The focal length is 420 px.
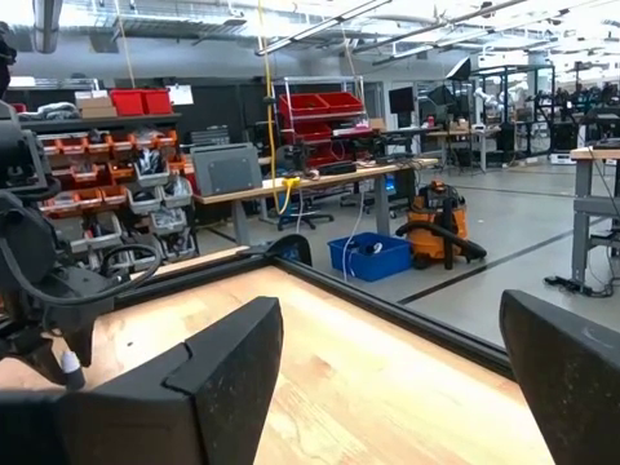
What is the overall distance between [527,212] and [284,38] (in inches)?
130.69

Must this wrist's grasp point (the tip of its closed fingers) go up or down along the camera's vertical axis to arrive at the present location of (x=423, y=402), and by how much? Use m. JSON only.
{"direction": "down", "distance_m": 0.137}

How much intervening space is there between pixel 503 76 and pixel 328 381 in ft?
17.63

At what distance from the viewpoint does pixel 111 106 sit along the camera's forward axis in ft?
6.67

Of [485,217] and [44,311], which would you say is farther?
[485,217]

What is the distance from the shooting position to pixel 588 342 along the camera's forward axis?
69mm

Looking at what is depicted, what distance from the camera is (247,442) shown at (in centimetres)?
8.1

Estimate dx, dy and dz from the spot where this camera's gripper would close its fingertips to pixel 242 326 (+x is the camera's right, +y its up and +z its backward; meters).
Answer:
(-0.035, 0.001, 0.025)

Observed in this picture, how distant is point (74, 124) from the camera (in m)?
1.97

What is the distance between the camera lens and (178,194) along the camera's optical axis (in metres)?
2.19

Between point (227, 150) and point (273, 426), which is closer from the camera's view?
point (273, 426)

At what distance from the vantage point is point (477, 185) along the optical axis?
509.8 cm

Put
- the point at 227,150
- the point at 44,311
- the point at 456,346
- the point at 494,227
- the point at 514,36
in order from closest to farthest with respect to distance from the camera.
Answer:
the point at 44,311 → the point at 456,346 → the point at 227,150 → the point at 494,227 → the point at 514,36

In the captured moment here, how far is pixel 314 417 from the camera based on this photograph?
37.4 centimetres

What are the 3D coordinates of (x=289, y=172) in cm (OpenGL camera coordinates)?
(-12.0, 38.6, -272.2)

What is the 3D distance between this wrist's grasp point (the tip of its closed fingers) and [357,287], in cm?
52.3

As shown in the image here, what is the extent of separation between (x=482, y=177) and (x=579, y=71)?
1.61 metres

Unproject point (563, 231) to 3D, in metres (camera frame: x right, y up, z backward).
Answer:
(2.032, 0.005, -3.139)

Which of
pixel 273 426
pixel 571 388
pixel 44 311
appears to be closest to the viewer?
pixel 571 388

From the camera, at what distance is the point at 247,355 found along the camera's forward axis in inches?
3.07

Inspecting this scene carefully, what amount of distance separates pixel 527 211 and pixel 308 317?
3908 millimetres

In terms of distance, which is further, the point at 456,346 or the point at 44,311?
the point at 456,346

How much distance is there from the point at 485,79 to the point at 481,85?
97 mm

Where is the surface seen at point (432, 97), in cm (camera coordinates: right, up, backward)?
(145.3, 160.0, -482.7)

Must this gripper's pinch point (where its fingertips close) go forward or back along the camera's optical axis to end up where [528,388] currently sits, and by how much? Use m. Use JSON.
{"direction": "back", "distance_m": 0.020}

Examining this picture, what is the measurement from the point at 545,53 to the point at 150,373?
234.92 inches

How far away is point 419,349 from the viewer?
45.9cm
